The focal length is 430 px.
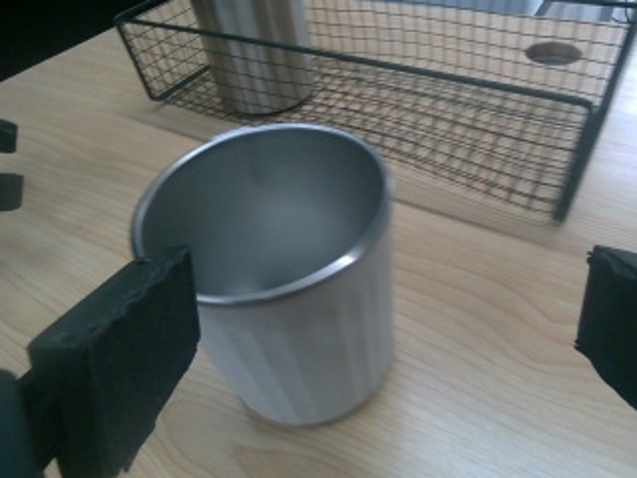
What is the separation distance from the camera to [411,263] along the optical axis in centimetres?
24.5

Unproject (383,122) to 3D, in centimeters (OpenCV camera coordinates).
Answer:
(5.2, -9.4, 34.5)

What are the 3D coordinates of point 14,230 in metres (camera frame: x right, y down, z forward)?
(-0.216, -0.006, 0.324)

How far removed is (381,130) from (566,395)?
0.744 ft

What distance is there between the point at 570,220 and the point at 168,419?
242 mm

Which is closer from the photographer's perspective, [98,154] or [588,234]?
[588,234]

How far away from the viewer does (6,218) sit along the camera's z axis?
0.34 meters

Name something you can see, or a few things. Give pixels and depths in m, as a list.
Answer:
- cup (277, 269): 0.205 m

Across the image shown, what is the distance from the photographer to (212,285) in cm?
18.5

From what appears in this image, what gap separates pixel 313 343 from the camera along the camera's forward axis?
5.37 inches

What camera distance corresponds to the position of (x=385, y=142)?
0.33 meters

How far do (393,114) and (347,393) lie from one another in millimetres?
247

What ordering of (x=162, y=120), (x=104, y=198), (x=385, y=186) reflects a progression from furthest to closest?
(x=162, y=120) > (x=104, y=198) > (x=385, y=186)

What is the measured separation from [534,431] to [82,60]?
59.9cm

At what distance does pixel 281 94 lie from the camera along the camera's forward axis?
36.7 centimetres

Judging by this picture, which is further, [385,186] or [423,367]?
[423,367]

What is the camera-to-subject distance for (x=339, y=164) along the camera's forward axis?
170 mm

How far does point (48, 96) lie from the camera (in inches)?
18.85
